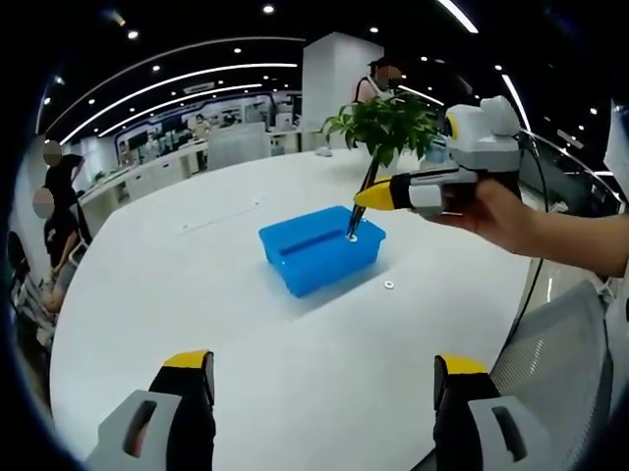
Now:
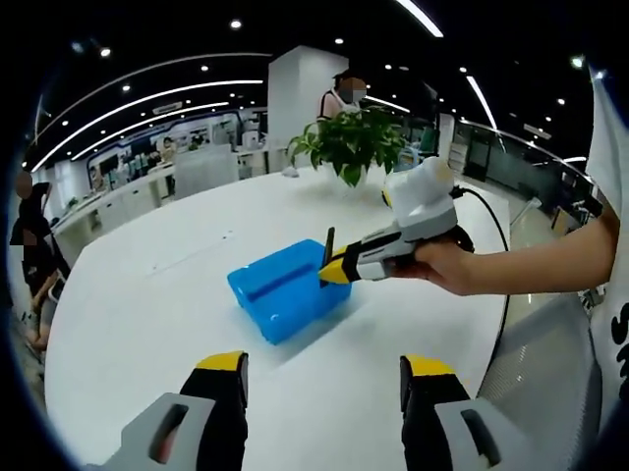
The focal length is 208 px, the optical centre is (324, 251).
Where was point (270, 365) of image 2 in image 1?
[292, 315]
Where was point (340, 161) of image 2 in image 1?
[374, 142]
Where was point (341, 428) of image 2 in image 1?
[354, 386]
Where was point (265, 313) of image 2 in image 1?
[292, 268]
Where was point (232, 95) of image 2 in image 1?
[265, 77]
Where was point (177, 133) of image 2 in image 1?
[209, 113]
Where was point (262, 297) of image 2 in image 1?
[291, 254]
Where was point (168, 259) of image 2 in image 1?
[199, 220]
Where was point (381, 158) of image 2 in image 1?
[414, 143]
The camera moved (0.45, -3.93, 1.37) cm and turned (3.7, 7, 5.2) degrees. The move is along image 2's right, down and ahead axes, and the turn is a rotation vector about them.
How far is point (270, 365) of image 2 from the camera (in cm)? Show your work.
In image 1: (292, 315)
Lens distortion: too large to triangulate
Depth by eye: about 22.8 cm
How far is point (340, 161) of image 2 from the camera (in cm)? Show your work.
In image 1: (374, 142)
Lens distortion: too large to triangulate
Depth by eye: about 59.9 cm
